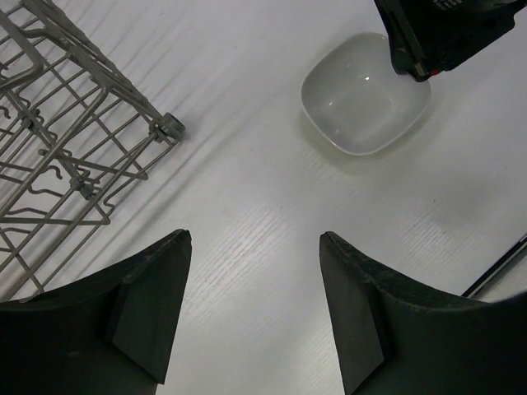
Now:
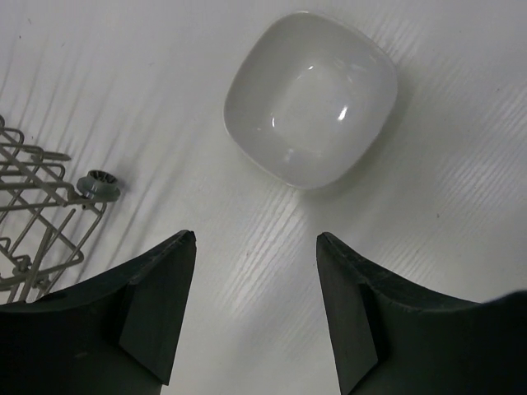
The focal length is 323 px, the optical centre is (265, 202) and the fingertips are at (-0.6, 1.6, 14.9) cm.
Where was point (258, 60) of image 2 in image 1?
[338, 58]
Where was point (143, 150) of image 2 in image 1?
[210, 109]
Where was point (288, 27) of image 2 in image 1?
[365, 41]
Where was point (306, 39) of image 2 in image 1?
[371, 56]
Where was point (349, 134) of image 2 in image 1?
[382, 131]
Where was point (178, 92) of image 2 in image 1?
[253, 72]
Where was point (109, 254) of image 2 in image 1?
[153, 189]
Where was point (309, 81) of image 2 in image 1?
[363, 86]
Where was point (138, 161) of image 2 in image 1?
[203, 118]
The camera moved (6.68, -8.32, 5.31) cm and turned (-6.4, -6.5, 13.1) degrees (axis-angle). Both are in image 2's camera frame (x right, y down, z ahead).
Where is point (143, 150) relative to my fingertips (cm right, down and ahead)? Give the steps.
Match in image 1: (210, 109)
Lens distortion: small
Corrected for the turn = (210, 109) rotated by (6.4, 6.5, -13.1) degrees = (221, 82)
Disparity in x = 221 − 143 = 78 px
Pixels from centre = 221 − 265 = -44 px
Depth = (focal length × move right − pixels from centre × move ahead) ÷ disparity = (323 × 6.68 − (-44) × 5.31) ÷ 78 = (2157.64 − (-233.64)) ÷ 78 = 2391.28 ÷ 78 = 30.7 cm
Right of the camera = (x − centre x) × depth ÷ focal length = (143 − 265) × 30.7 ÷ 323 = -11.6 cm
Down from the camera = (y − centre y) × depth ÷ focal length = (150 − 202) × 30.7 ÷ 323 = -4.9 cm
From the fingertips = (right, down, depth) − fingertips = (-11.6, -4.9, 30.7) − (-0.6, 1.6, 14.9) = (-11.0, -6.5, 15.8) cm
If I closed now, would that point be between the fingertips? no
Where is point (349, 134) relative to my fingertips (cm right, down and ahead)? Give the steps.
Match in image 1: (382, 131)
Lens distortion: small
Corrected for the turn = (382, 131) rotated by (6.4, 6.5, -13.1) degrees = (405, 56)
Disparity in y = 56 − 134 = -78 px
Pixels from centre = 56 − 202 = -146 px
Depth = (focal length × move down − pixels from centre × move ahead) ÷ disparity = (323 × (-8.32) − (-146) × 5.31) ÷ (-78) = (-2687.36 − (-775.26)) ÷ (-78) = -1912.1 ÷ (-78) = 24.5 cm
Right of the camera = (x − centre x) × depth ÷ focal length = (349 − 265) × 24.5 ÷ 323 = 6.4 cm
Down from the camera = (y − centre y) × depth ÷ focal length = (134 − 202) × 24.5 ÷ 323 = -5.2 cm
From the fingertips = (right, down, depth) − fingertips = (6.4, -5.2, 24.5) − (-0.6, 1.6, 14.9) = (7.0, -6.8, 9.6) cm
If I closed now, would that point be between the fingertips? no
